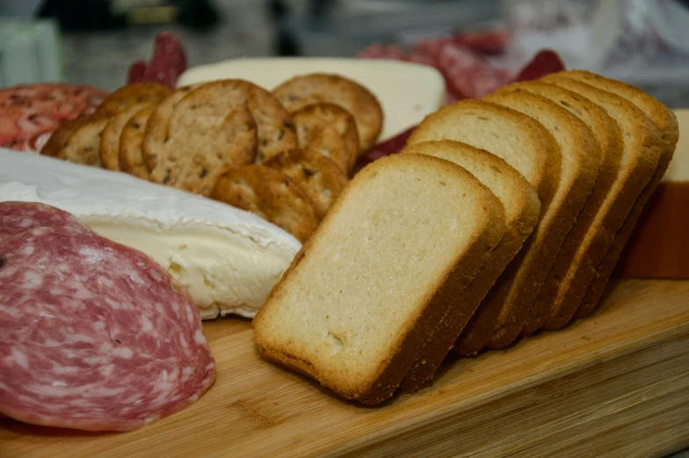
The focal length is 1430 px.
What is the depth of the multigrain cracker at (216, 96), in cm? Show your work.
Edges: (205, 82), (291, 148)
Real size ≈ 3.5 cm
Apparent size = √((291 − 205)² + (148 − 82)²) = 108 px
Distance from the camera = focal length × real size ÷ apparent size = 1430 × 3.5 ÷ 108 = 46.3 cm
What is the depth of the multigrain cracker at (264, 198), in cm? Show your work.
Edges: (220, 175), (318, 223)
Real size ≈ 3.3 cm
Apparent size = √((318 − 220)² + (223 − 175)²) = 109 px
Distance from the camera = focal length × real size ÷ apparent size = 1430 × 3.3 ÷ 109 = 43.3 cm
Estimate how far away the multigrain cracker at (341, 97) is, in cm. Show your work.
Edges: (277, 86), (376, 141)
Real size ≈ 4.0 cm
Apparent size = √((376 − 277)² + (141 − 86)²) = 113 px
Distance from the camera = focal length × real size ÷ apparent size = 1430 × 4.0 ÷ 113 = 50.6 cm
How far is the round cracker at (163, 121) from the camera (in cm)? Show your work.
Edges: (195, 84), (149, 174)
Real size ≈ 3.2 cm
Apparent size = √((195 − 149)² + (174 − 84)²) = 101 px
Distance from the camera = focal length × real size ÷ apparent size = 1430 × 3.2 ÷ 101 = 45.3 cm
